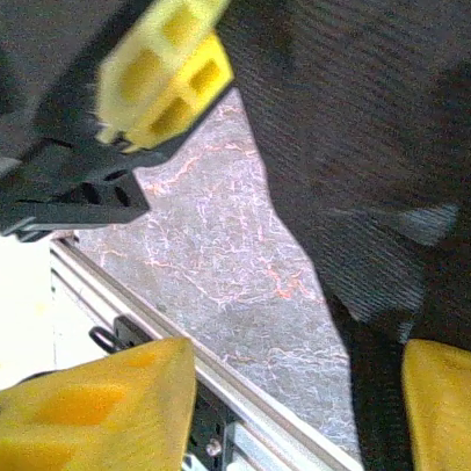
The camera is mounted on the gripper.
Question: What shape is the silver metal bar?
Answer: It is long and straight.

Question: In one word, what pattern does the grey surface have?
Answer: Veined

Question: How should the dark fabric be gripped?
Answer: Pinch a fold gently but firmly.

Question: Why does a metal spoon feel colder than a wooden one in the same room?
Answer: Metal conducts heat away from your hand faster than wood does.

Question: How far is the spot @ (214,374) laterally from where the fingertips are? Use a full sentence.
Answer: Laterally, the spot @ (214,374) lies away from the gripper tips by 2.9 inches left.

